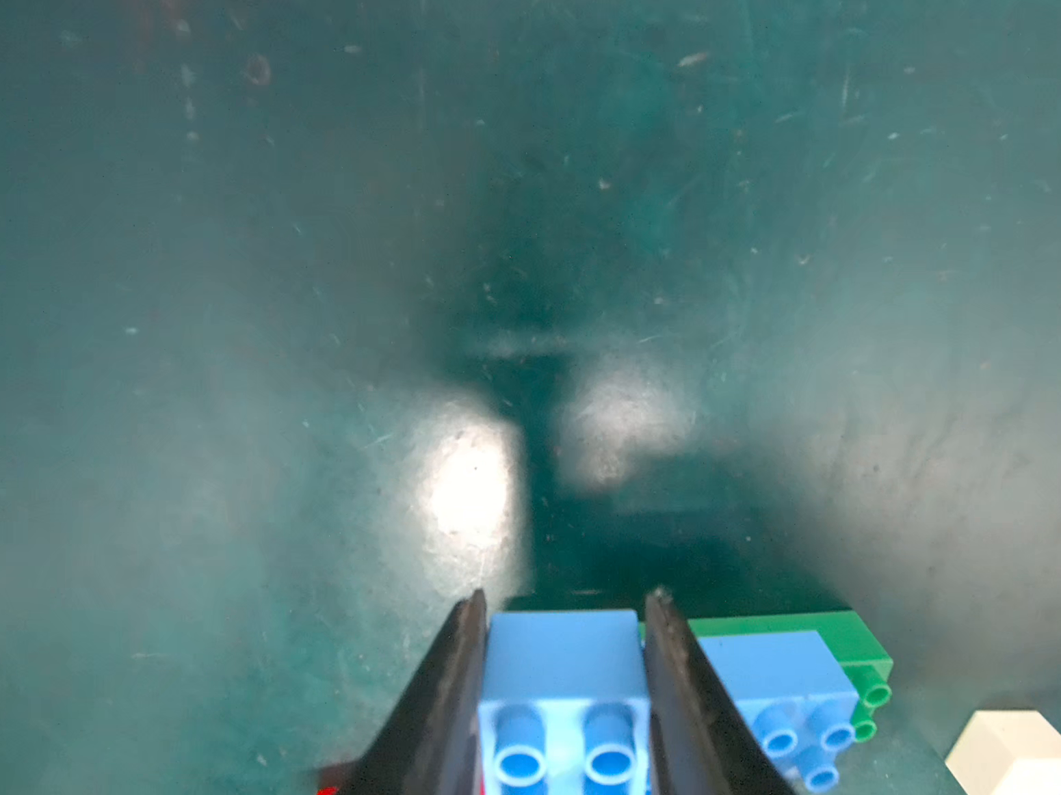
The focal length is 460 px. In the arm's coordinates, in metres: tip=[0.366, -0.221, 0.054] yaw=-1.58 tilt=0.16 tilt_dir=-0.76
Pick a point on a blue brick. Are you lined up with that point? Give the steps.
Blue brick: at (564, 700)
Spot straight below the gripper: (571, 634)
Offset right in the image ≈ -0.003 m
Offset up in the image ≈ 0.002 m
Image right, in the arm's axes = (cos(yaw), sin(yaw)) = (cos(-1.58), sin(-1.58)) = (-0.009, -1.000)
Image up, in the arm's axes = (-sin(yaw), cos(yaw)) = (1.000, -0.009)
Move = offset right * image right + offset up * image up = -0.003 * (-0.009, -1.000) + 0.002 * (1.000, -0.009) = (0.002, 0.003) m
New position = tip + move = (0.366, -0.221) + (0.002, 0.003) = (0.368, -0.218) m
Length of the move = sqrt(0.002^2 + 0.003^2) = 0.004 m
Lined up (within 0.02 m)? 0.004 < 0.02, so yes
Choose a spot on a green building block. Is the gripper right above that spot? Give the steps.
Green building block: at (860, 654)
Spot straight below the gripper: (571, 634)
Offset right in the image ≈ 0.096 m
Offset up in the image ≈ -0.051 m
Image right, in the arm's axes = (cos(yaw), sin(yaw)) = (cos(-1.58), sin(-1.58)) = (-0.009, -1.000)
Image up, in the arm's axes = (-sin(yaw), cos(yaw)) = (1.000, -0.009)
Move = offset right * image right + offset up * image up = 0.096 * (-0.009, -1.000) + (-0.051) * (1.000, -0.009) = (-0.052, -0.096) m
New position = tip + move = (0.366, -0.221) + (-0.052, -0.096) = (0.314, -0.317) m
Length of the move = sqrt((-0.052)^2 + (-0.096)^2) = 0.109 m
Lined up (within 0.02 m)? 0.109 >= 0.02, so no
